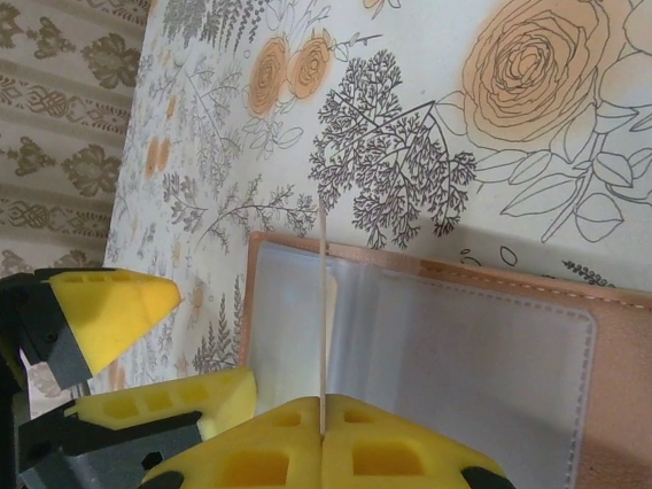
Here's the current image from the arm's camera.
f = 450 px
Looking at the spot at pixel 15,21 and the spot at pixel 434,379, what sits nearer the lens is the spot at pixel 434,379.
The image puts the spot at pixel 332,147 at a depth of 17 cm.
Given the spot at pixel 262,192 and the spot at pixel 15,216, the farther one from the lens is the spot at pixel 15,216.
